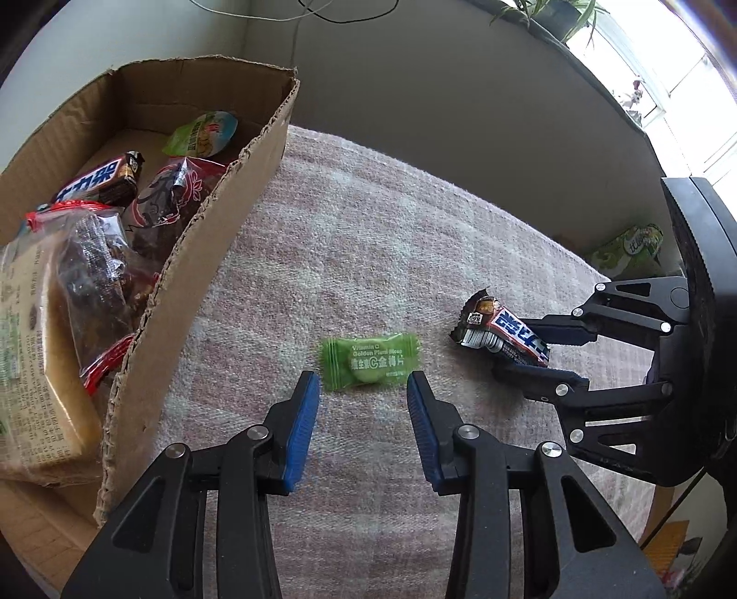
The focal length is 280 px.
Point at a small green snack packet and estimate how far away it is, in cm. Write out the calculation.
Location: (351, 362)
Edge pixels: (321, 365), (418, 358)
Span in the image = sqrt((418 - 321)^2 + (365 - 358)^2) = 97 px
Real span ≈ 4.9 cm
Distance = focal length * real span / span in the image = 280 * 4.9 / 97 = 14.1 cm
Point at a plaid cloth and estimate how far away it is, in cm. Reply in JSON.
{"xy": [354, 242], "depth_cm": 15.9}
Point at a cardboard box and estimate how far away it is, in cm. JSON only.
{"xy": [229, 86], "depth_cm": 11.7}
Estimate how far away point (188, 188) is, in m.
0.098
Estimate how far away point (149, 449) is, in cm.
8.1
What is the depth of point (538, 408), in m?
0.163
